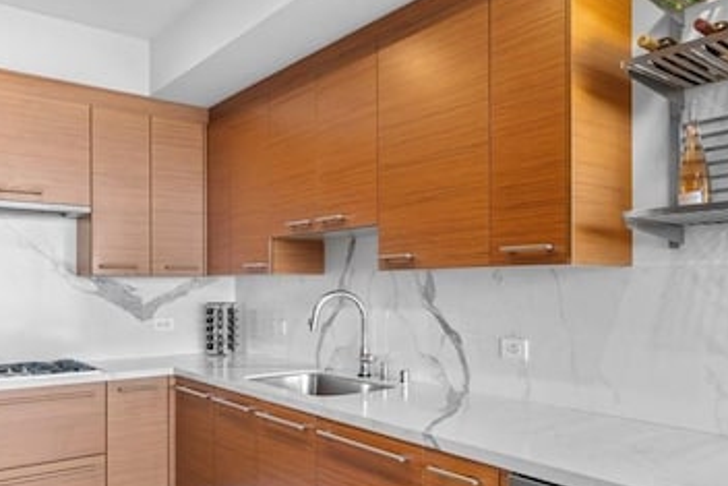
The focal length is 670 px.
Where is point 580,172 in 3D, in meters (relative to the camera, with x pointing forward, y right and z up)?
(1.87, 0.62, 0.20)

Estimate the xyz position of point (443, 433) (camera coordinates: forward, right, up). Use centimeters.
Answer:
(183, 23, -54)

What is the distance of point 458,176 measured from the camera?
224 cm

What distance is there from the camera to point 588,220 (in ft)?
6.15

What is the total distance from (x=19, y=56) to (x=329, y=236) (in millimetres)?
1786

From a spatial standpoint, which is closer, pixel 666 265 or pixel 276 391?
pixel 666 265

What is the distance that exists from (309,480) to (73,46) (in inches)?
105

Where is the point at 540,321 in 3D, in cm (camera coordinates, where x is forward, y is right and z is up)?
(227, 62, -28)

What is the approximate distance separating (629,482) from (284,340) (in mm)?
2648

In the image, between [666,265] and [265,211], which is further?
[265,211]

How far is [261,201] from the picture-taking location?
3.47 m

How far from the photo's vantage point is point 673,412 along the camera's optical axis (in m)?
1.83

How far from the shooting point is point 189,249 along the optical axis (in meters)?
3.98

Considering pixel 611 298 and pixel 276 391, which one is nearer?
pixel 611 298

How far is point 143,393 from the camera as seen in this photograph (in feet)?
11.5

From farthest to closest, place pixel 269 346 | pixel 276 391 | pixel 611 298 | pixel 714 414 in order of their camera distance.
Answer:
pixel 269 346, pixel 276 391, pixel 611 298, pixel 714 414

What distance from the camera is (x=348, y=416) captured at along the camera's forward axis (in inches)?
84.4

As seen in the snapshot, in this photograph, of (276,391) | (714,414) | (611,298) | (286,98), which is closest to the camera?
(714,414)

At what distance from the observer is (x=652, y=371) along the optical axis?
1.89 m

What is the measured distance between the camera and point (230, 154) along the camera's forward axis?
3.81m

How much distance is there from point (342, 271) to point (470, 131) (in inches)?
52.3

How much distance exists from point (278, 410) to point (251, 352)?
5.04 feet

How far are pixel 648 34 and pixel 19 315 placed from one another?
131 inches
